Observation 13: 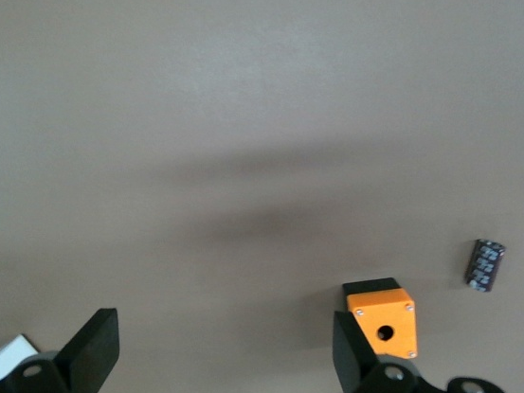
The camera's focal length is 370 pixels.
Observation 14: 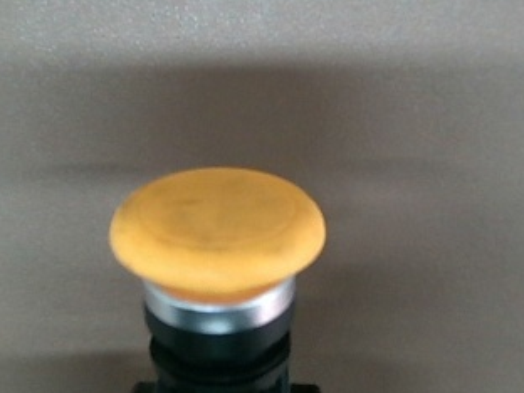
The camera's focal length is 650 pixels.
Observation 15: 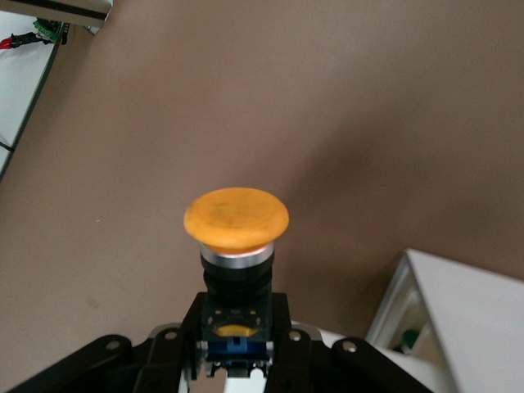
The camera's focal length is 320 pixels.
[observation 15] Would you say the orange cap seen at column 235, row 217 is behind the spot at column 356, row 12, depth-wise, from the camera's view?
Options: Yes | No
No
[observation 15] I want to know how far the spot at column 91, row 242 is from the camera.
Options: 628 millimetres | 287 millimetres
628 millimetres
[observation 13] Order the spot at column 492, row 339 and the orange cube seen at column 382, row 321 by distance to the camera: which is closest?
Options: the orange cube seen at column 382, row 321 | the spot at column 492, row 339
the orange cube seen at column 382, row 321
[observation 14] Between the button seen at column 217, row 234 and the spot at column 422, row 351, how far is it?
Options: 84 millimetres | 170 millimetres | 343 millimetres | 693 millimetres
84 millimetres
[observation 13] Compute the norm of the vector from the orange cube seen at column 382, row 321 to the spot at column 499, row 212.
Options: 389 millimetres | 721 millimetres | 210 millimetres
210 millimetres
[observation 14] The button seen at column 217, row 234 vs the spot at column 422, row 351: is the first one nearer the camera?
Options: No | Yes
Yes
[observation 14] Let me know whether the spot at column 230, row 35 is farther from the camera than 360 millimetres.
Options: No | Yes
No
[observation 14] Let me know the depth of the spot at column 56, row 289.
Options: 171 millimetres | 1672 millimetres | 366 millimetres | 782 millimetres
171 millimetres
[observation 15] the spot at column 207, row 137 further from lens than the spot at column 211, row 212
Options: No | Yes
Yes
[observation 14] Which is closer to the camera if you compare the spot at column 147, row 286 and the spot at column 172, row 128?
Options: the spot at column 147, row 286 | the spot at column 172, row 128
the spot at column 147, row 286
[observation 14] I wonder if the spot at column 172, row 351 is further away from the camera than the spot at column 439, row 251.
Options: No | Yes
No
